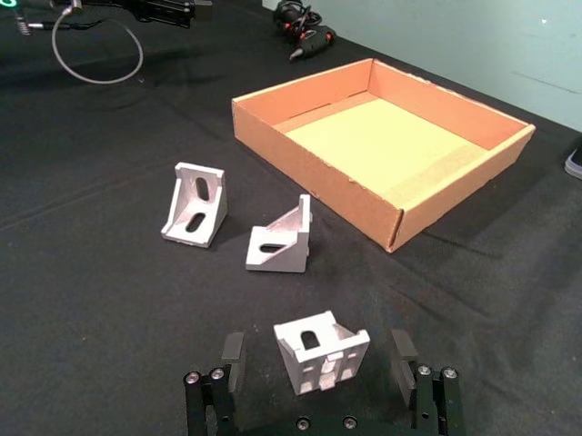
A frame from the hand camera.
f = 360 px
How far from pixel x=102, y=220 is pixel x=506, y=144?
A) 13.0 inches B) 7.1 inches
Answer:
A
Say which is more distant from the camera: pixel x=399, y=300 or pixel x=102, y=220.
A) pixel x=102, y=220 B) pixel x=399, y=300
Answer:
A
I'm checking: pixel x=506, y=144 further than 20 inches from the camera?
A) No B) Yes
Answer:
A
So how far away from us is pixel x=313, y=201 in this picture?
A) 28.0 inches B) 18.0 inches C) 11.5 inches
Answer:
C
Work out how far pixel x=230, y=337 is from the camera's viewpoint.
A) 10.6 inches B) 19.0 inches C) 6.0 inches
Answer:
C
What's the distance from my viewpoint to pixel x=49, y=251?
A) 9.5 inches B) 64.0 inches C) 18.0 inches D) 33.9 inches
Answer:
A
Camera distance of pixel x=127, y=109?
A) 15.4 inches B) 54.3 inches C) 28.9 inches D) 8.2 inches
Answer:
A
